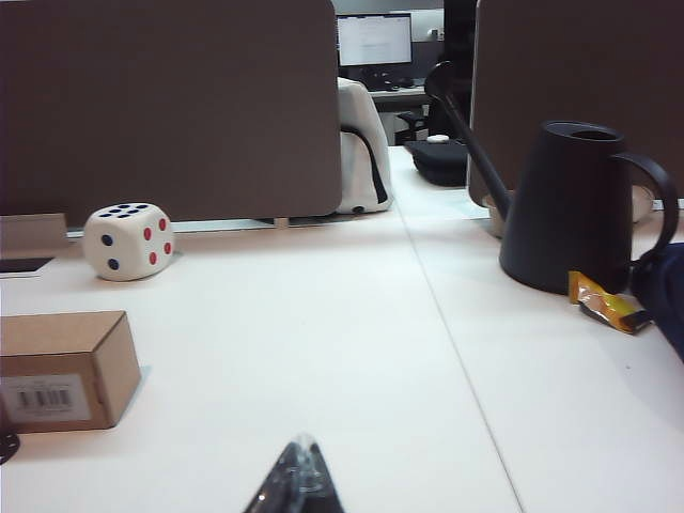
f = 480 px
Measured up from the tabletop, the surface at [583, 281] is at one inch.
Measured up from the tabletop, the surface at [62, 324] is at three inches.
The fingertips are seven inches off the tabletop.
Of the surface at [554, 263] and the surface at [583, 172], the surface at [554, 263] is lower.
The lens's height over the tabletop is ten inches.
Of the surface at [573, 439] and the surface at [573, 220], the surface at [573, 439] is lower.
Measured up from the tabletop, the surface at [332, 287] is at zero inches.
